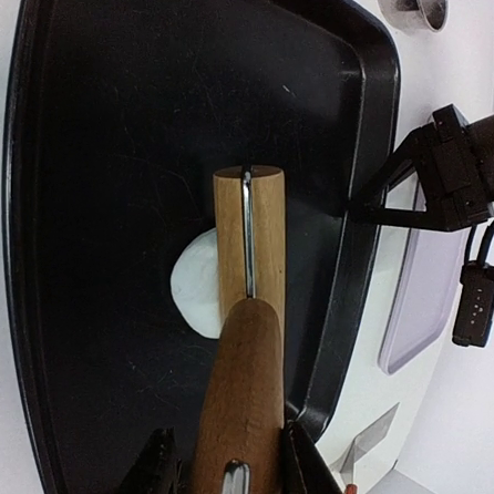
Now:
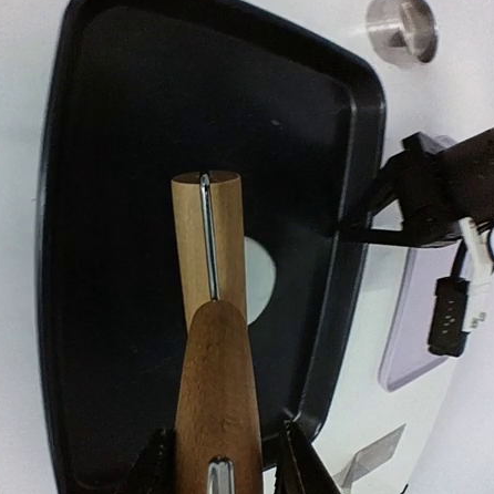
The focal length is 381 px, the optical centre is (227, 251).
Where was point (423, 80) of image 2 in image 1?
[429, 48]
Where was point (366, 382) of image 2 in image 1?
[365, 367]
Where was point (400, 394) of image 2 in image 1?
[398, 376]
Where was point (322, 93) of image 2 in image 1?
[332, 57]
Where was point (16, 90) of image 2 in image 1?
out of view
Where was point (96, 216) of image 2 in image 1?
[77, 208]
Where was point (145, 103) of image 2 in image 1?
[134, 64]
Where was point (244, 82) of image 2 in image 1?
[250, 41]
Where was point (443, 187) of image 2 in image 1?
[474, 167]
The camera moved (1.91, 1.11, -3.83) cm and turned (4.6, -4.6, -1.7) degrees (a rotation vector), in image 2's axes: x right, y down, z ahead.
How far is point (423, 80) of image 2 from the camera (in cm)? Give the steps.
Match in image 1: (429, 48)
Lens distortion: too large to triangulate
Depth by eye ≈ 33.8 cm
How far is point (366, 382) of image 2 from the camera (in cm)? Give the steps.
Match in image 1: (365, 367)
Lens distortion: too large to triangulate
Depth by eye ≈ 39.7 cm
